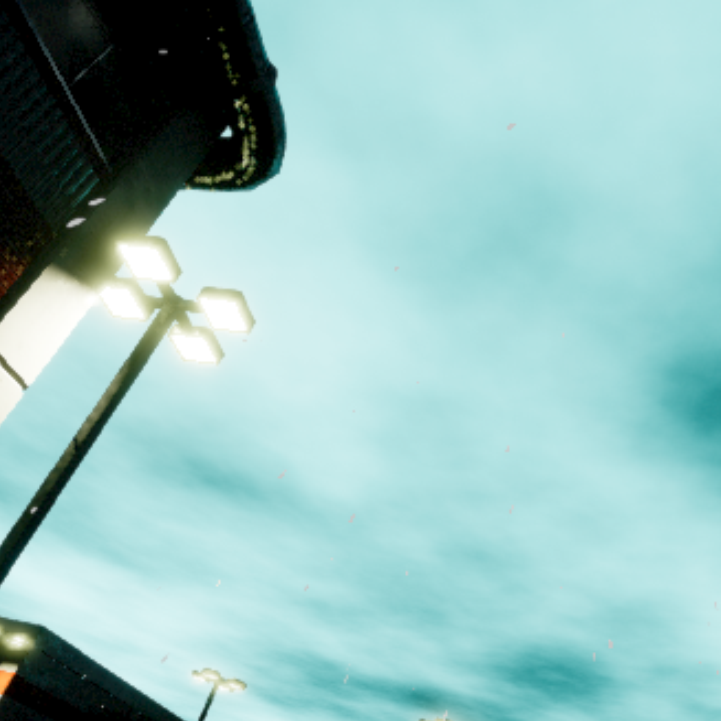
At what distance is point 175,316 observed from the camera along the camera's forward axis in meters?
11.8

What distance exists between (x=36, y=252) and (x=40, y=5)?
3.13m

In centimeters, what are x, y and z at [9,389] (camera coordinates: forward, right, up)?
(1006, -435, -51)

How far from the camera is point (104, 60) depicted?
11784 mm

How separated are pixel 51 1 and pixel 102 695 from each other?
41467mm

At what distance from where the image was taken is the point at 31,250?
416 inches

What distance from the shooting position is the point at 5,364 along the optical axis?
10003mm

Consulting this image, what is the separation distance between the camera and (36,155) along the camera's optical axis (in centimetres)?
1056

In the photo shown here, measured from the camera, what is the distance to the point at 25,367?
33.7ft

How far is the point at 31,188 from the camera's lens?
10517mm

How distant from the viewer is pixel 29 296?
10.3 m

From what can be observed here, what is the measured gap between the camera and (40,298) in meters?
10.5

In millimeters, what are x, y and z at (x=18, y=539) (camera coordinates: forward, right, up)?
(9249, -4026, -2288)

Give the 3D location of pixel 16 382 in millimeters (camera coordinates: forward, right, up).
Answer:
(10190, -4319, -427)
